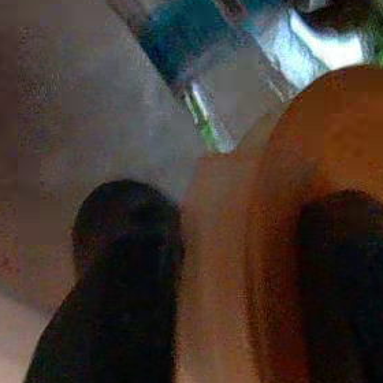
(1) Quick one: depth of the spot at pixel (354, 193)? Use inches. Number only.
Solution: 3.6
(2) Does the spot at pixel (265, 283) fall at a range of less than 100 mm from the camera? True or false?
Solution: True
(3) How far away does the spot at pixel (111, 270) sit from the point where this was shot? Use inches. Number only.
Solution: 2.9
